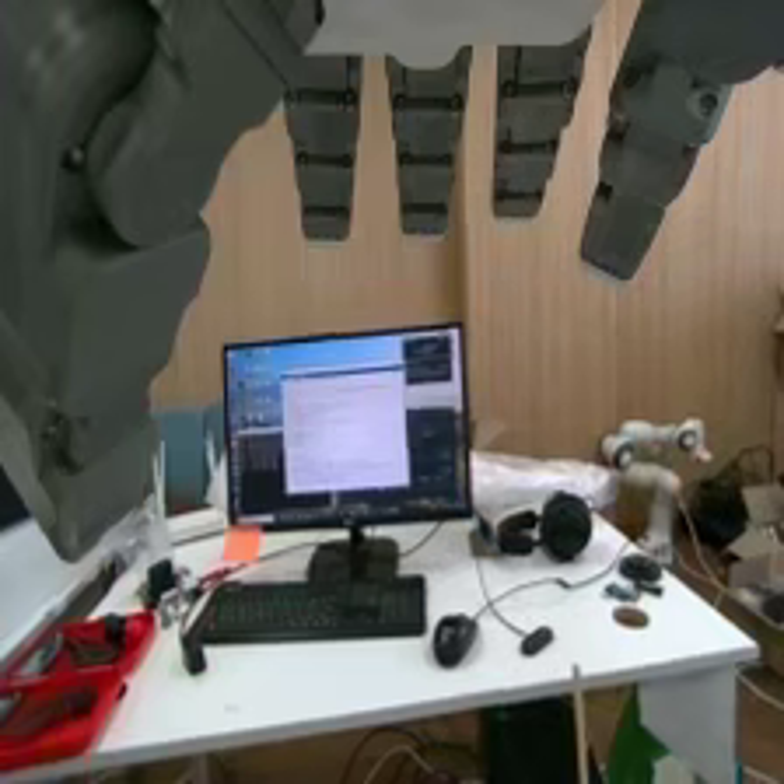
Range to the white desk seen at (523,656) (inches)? about 30.4 inches
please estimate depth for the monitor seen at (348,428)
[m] about 1.055 meters
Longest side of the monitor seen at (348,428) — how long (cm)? about 52.7 centimeters
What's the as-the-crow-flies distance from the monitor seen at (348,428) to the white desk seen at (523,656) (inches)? about 19.5 inches
